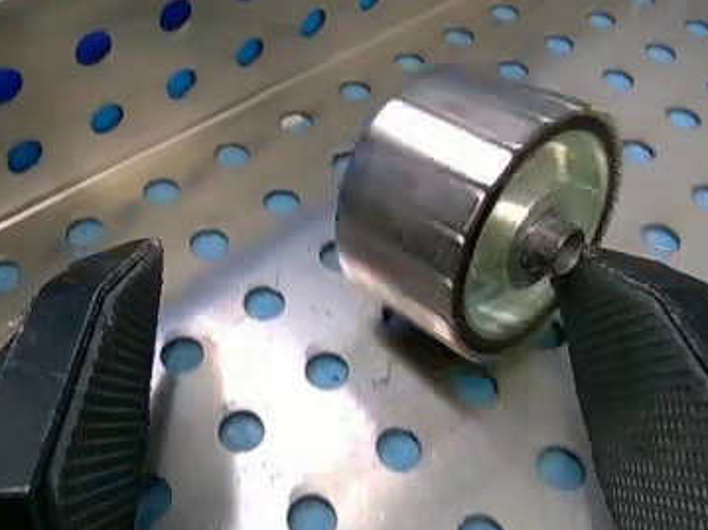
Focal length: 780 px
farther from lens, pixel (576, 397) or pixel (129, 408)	pixel (576, 397)
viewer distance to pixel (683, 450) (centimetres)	7.8
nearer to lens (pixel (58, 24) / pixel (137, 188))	pixel (58, 24)
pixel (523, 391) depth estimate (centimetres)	11.1
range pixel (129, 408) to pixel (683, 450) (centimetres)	5.7
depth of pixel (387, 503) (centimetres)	9.9
